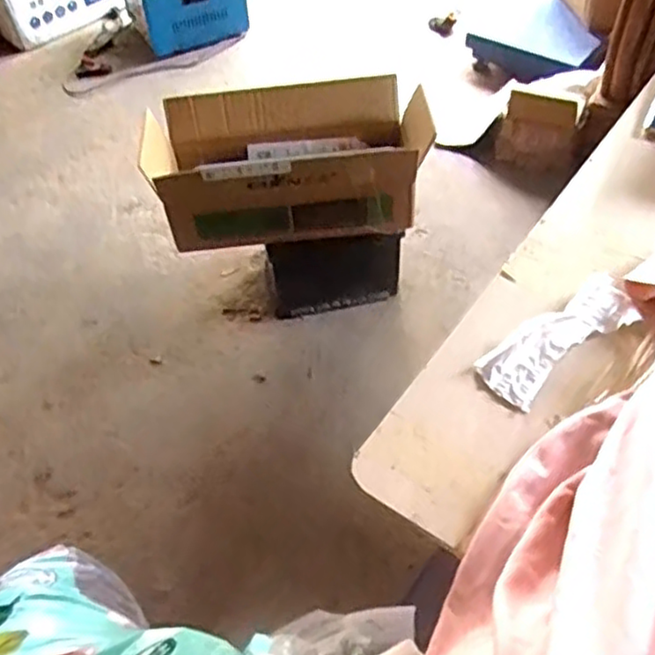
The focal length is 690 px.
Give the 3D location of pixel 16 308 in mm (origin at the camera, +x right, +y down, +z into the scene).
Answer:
(-572, -35, 1273)

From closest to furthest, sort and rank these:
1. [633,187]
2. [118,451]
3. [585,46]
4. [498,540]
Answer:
[498,540], [633,187], [118,451], [585,46]

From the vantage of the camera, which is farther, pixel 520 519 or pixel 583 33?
pixel 583 33

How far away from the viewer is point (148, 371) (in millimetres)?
1196

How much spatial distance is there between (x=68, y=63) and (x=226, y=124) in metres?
0.930

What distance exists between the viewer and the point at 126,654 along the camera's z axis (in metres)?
0.638

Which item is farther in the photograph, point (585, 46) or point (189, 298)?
point (585, 46)

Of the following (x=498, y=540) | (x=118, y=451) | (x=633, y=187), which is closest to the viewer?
(x=498, y=540)

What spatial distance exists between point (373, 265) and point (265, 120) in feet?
0.998

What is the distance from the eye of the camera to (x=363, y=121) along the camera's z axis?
3.579 feet

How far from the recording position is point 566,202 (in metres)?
0.751

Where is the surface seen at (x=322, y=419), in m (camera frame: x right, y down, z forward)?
(-0.008, 0.149, 1.125)

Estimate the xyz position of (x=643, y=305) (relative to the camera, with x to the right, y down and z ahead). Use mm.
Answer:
(300, -20, 656)

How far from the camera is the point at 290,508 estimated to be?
1.038 meters

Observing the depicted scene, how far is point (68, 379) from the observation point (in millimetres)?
1177

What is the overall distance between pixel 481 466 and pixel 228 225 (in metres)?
0.615

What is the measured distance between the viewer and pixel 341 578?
969mm

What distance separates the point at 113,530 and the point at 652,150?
88.8 cm

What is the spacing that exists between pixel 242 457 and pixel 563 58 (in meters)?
1.081

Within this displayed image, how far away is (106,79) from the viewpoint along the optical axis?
1645 mm

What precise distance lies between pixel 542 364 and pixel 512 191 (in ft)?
2.729

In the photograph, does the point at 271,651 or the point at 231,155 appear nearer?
the point at 271,651

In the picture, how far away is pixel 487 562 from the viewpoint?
51.4 cm
